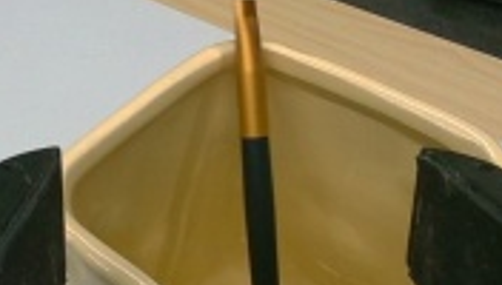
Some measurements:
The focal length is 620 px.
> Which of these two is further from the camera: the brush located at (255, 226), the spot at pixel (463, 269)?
The brush located at (255, 226) is further.
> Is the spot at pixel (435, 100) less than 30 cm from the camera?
No
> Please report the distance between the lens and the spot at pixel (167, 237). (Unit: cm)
I'd say 18.4 cm.
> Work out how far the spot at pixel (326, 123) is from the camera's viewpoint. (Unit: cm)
16.5 cm, roughly.
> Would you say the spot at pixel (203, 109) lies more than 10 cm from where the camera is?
Yes
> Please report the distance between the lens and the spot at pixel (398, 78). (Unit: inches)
Somewhere near 14.8 in.
